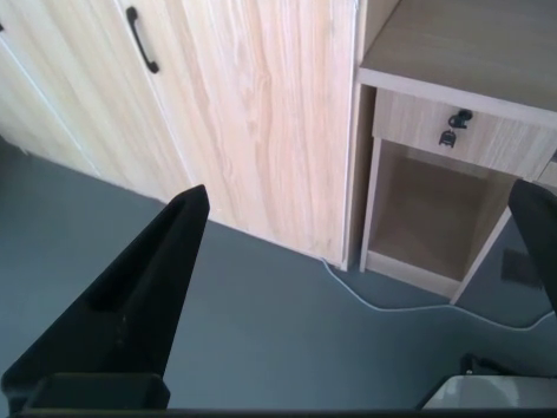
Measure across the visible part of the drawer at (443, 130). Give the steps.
Physical size ≈ 29.2 cm
Edges: (376, 114), (550, 156)
Apparent size = sqrt((550 - 376)^2 + (156 - 114)^2) = 179 px
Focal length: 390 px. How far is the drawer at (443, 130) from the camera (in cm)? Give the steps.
Depth = focal length * physical size / apparent size = 390 * 29.2 / 179 = 63.6 cm
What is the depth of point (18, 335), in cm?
107.3
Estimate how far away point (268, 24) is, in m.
0.604
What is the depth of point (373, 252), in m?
1.077
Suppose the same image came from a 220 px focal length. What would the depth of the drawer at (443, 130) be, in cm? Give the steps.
Depth = focal length * physical size / apparent size = 220 * 29.2 / 179 = 35.9 cm
